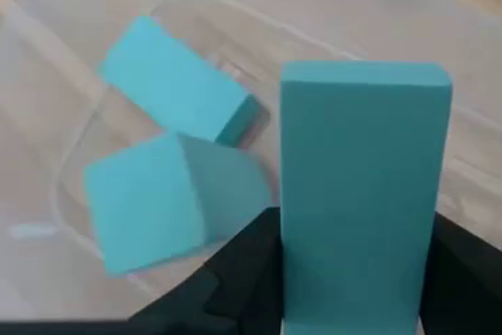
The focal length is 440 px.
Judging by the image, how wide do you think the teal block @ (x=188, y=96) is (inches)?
1.1 inches.
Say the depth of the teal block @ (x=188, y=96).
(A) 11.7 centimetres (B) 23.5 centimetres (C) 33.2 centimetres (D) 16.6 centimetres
(D) 16.6 centimetres
